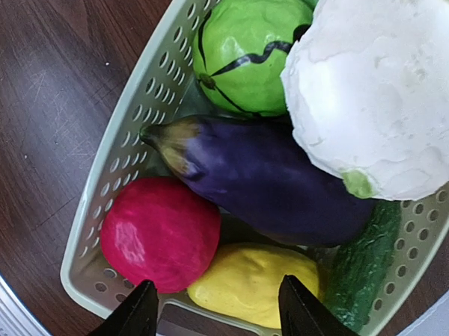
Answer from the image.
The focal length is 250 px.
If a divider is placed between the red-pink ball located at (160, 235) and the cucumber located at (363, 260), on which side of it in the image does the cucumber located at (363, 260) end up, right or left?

right

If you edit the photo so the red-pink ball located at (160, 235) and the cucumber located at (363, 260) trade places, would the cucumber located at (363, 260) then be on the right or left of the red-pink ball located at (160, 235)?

left

